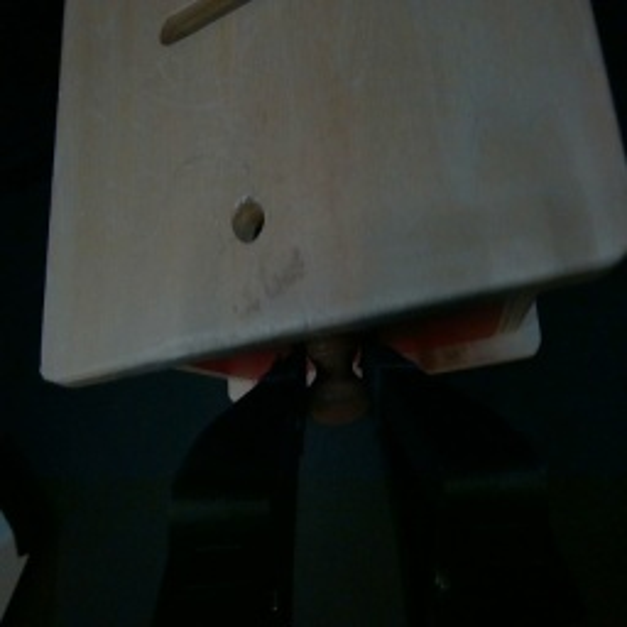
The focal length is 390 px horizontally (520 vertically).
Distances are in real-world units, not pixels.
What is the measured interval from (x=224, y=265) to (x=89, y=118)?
0.061 metres

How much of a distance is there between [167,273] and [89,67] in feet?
0.202

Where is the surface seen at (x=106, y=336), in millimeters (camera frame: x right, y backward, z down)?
(-54, -101, 4)

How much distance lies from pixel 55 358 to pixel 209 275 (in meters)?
0.050

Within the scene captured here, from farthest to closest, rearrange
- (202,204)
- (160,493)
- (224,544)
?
(160,493) → (202,204) → (224,544)

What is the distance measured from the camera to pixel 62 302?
10.7 centimetres

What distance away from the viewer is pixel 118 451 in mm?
240

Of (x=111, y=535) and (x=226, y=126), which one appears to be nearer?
(x=226, y=126)

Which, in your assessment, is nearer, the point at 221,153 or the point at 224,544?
the point at 224,544

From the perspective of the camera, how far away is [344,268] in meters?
0.085

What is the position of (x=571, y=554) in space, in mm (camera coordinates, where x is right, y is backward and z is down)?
(104, -153, 73)

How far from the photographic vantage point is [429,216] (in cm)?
8.1

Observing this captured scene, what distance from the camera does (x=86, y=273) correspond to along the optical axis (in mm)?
106

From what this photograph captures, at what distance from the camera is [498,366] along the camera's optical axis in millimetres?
174

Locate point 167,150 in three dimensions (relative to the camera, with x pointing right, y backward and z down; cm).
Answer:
(-3.9, -10.3, -3.3)

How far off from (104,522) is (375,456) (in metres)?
0.173

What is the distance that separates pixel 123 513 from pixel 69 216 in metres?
0.170

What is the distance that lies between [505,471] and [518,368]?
11.4 cm

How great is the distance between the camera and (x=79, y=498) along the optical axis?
24.7cm

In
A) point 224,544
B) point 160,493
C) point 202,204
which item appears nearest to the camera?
point 224,544

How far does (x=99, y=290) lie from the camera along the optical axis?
0.340ft

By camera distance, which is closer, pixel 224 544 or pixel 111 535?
pixel 224 544

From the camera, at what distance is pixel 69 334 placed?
4.13 inches
